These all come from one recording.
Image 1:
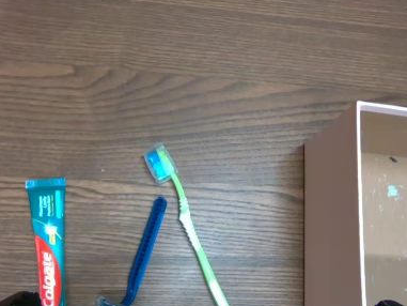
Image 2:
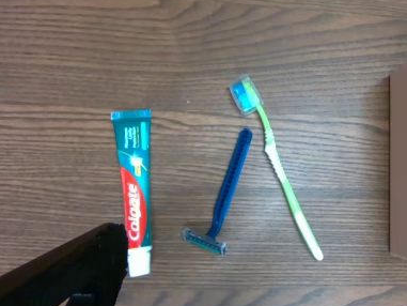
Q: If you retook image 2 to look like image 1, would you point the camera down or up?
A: Up.
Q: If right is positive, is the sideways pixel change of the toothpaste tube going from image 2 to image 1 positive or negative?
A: Negative.
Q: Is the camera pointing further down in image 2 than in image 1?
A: Yes.
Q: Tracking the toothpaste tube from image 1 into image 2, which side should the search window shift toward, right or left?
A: Right.
